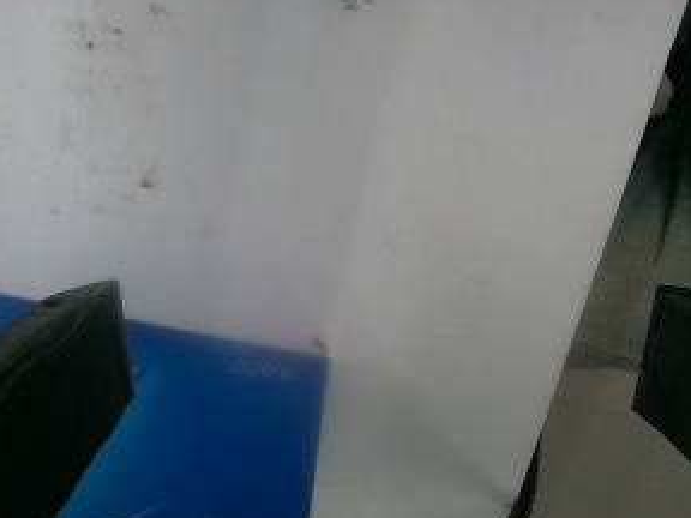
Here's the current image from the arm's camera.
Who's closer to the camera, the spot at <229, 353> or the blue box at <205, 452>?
The blue box at <205, 452>
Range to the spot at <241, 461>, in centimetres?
21.4 centimetres
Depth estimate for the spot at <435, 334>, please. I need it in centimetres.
30.9 centimetres
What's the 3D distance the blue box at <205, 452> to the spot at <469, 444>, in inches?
7.2 inches
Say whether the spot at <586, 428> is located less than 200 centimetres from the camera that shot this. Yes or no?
Yes
